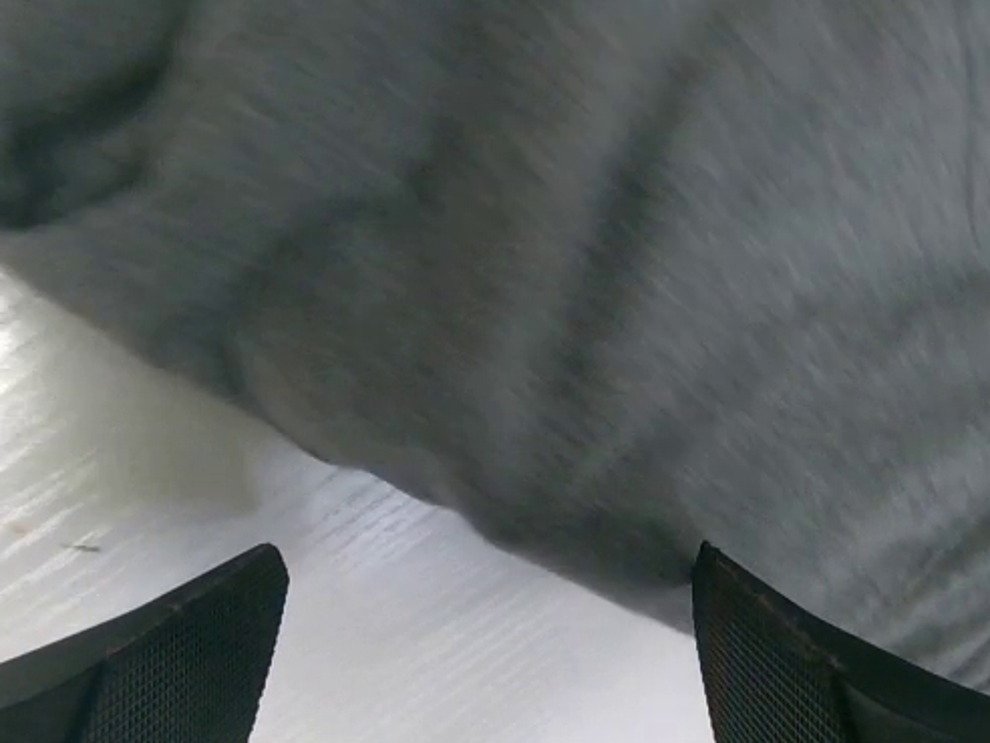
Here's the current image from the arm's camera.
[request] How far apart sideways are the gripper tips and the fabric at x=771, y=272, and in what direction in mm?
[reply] right by 59
